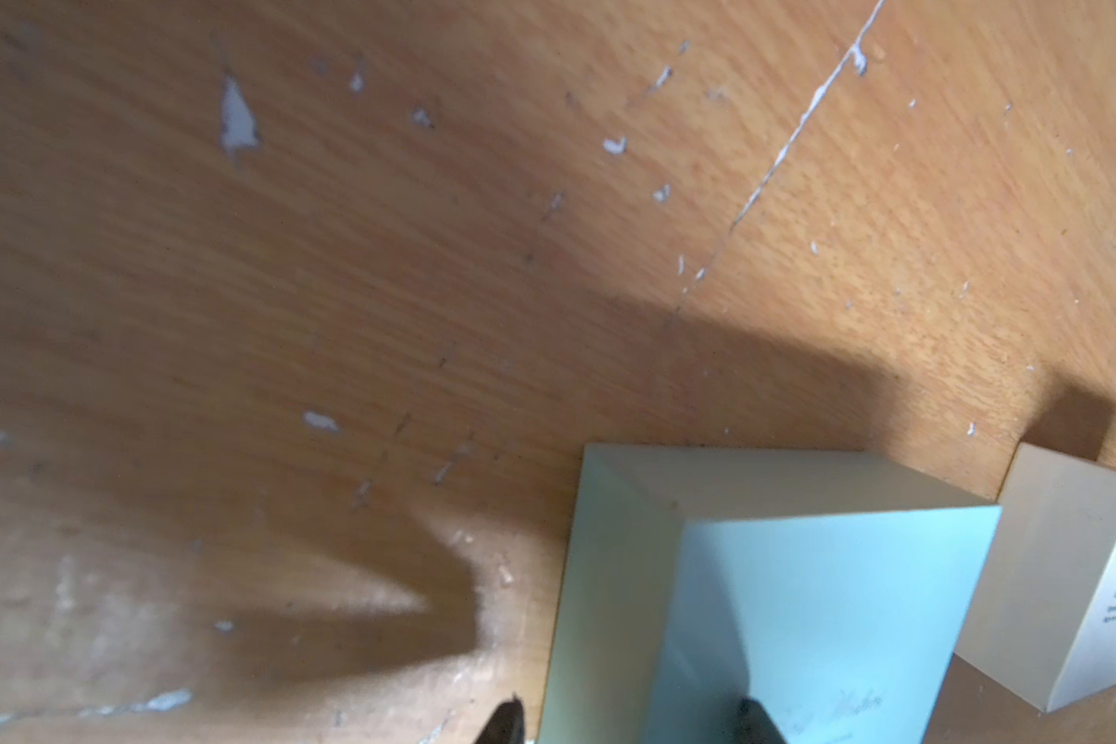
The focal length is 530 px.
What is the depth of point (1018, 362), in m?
0.180
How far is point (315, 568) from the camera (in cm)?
8.8
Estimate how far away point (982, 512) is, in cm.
11.8
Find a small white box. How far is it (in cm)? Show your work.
Pixel: (1094, 530)
Edge pixels: (1019, 695), (1113, 470)
Span in the image = sqrt((1113 - 1019)^2 + (695 - 470)^2) = 244 px
True span ≈ 8.1 cm
Distance = focal length * true span / span in the image = 530 * 8.1 / 244 = 17.6 cm
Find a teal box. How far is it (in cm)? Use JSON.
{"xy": [774, 575], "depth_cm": 8.9}
